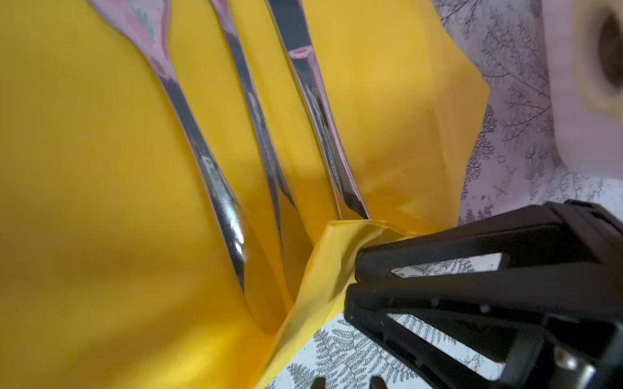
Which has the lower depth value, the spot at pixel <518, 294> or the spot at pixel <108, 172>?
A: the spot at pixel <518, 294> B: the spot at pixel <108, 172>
A: the spot at pixel <518, 294>
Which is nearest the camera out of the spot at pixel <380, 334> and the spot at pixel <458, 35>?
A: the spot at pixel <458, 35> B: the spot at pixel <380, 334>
B: the spot at pixel <380, 334>
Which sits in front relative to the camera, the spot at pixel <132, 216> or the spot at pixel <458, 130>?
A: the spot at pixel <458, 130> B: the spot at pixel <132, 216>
B: the spot at pixel <132, 216>
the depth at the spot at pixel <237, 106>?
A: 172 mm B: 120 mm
B: 120 mm
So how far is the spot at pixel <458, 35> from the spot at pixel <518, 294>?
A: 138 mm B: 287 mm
A: 138 mm
